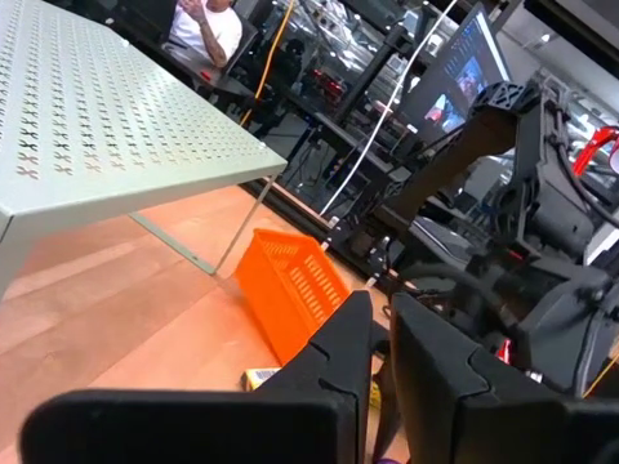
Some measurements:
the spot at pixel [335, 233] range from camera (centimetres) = 79.6
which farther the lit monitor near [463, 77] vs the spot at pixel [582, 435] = lit monitor near [463, 77]
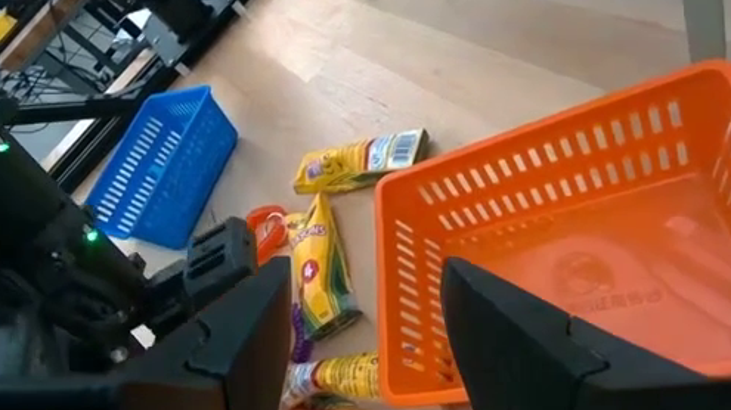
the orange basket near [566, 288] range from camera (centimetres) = 23.2
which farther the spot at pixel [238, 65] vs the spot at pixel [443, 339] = spot at pixel [238, 65]
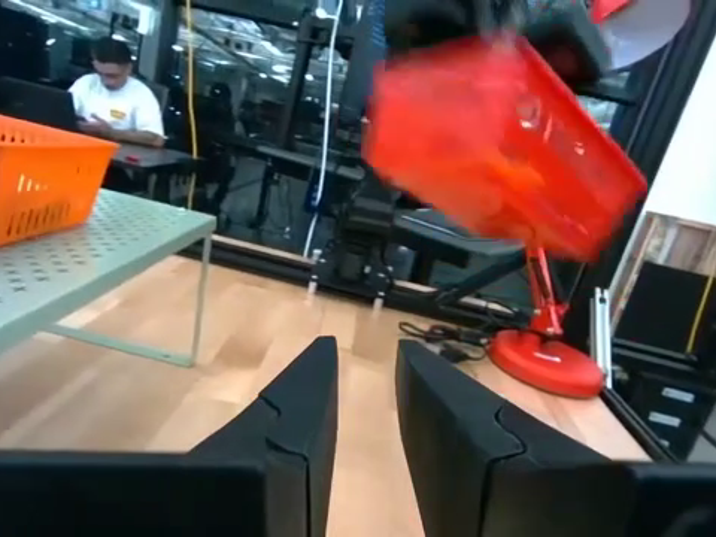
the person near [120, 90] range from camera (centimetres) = 248.8
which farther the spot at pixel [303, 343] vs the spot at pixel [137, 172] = spot at pixel [137, 172]
